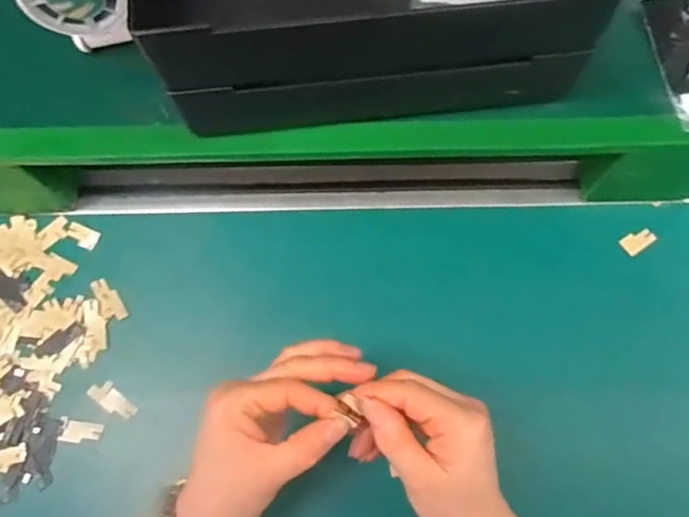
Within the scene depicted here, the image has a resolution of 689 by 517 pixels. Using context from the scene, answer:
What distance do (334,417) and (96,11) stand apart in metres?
0.283

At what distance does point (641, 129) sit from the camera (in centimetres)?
39.2

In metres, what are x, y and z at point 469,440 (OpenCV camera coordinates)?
(0.067, 0.098, 0.317)

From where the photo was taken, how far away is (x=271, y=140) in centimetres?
42.2

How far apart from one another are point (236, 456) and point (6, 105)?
297 millimetres

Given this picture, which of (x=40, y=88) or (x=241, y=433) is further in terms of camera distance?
(x=40, y=88)

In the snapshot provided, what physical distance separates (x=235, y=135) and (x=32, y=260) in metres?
0.214

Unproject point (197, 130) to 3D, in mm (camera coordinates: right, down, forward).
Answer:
(-95, -84, 390)

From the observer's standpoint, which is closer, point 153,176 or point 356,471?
point 356,471

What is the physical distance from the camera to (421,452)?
32.1 centimetres

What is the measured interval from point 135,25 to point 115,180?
23.4 centimetres

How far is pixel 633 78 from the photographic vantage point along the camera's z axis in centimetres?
39.5

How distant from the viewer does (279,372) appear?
1.137 feet

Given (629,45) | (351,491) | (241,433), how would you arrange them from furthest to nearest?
1. (351,491)
2. (629,45)
3. (241,433)

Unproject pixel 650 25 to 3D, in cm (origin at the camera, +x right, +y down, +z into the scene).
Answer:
(21.3, -16.3, 40.6)

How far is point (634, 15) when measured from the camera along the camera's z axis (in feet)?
1.332

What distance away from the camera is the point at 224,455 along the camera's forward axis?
327 mm

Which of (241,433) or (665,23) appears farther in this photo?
(665,23)

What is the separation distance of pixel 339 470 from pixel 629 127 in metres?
0.321

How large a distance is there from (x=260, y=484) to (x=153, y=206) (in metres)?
0.277

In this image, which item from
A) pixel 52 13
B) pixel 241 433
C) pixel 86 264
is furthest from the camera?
pixel 86 264

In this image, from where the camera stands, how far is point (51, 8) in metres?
0.360

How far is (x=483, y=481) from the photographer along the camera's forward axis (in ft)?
1.061
